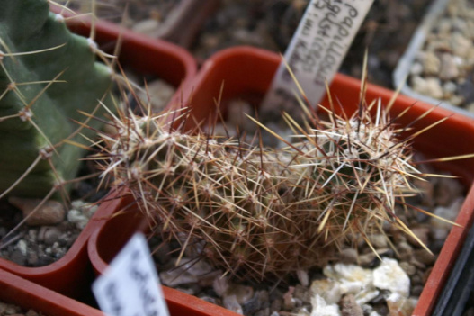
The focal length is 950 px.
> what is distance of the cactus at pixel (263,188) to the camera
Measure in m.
0.175m.
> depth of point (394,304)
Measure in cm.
19.0cm.
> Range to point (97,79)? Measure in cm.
20.3cm.
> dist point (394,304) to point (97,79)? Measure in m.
0.078m.
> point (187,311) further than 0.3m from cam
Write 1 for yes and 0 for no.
0
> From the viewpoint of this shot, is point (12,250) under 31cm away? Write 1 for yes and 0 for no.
1
